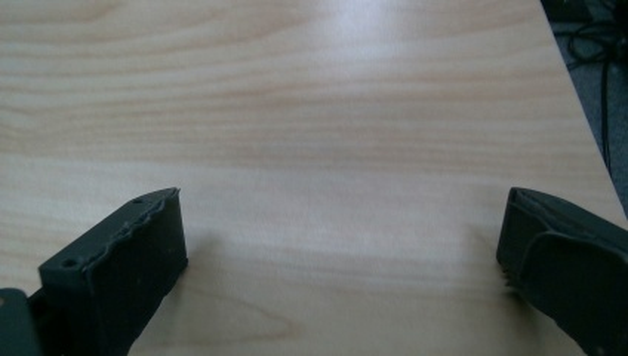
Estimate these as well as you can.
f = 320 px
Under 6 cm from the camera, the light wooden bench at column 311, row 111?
No.
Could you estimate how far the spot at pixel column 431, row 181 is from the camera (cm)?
About 10.9 cm.
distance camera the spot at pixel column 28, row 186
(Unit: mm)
About 109 mm.
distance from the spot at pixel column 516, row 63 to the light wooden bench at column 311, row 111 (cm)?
About 8.9 cm.
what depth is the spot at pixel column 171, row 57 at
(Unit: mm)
About 137 mm.
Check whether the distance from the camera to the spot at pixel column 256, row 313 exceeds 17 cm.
No.
